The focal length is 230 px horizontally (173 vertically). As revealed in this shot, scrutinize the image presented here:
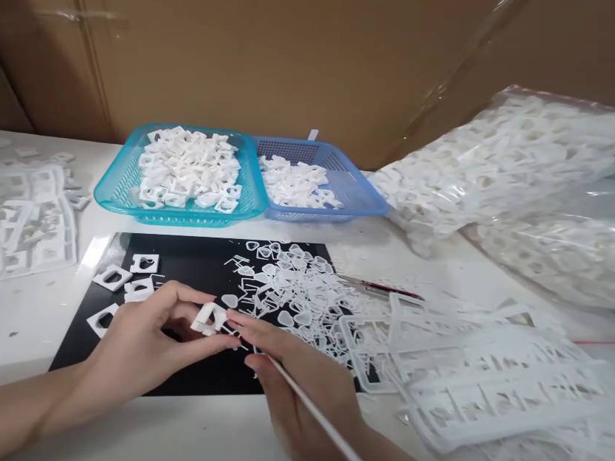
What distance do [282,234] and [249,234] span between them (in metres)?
0.051

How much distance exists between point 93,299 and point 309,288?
24.3 centimetres

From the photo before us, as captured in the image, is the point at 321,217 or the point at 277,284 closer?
the point at 277,284

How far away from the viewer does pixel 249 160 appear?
14.38 inches

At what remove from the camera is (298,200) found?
1.296 feet

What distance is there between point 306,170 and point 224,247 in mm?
282

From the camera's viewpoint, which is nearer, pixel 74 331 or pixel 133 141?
pixel 74 331

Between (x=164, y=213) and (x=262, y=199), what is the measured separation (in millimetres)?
129

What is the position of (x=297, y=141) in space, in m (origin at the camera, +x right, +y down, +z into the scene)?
(-0.019, -0.247, 0.488)

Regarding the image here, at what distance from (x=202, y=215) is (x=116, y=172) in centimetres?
14.0

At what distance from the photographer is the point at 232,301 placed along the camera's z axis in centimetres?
25.2

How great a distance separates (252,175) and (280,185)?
6.7 centimetres

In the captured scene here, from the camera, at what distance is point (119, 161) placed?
0.818 ft

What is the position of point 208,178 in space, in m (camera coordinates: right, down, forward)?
(-0.146, -0.106, 0.325)

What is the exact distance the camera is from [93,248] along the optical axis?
218 millimetres

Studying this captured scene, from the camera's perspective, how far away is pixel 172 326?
7.37 inches

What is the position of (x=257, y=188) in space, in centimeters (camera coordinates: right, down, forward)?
(-6.8, -8.0, 32.1)

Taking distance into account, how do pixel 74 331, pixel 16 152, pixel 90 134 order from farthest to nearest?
pixel 90 134, pixel 16 152, pixel 74 331

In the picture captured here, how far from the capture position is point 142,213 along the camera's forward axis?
0.229 meters

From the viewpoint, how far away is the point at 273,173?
1.357ft

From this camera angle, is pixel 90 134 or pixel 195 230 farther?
pixel 90 134

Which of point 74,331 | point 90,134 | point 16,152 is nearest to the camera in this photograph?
point 74,331

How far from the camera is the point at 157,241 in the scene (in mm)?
262
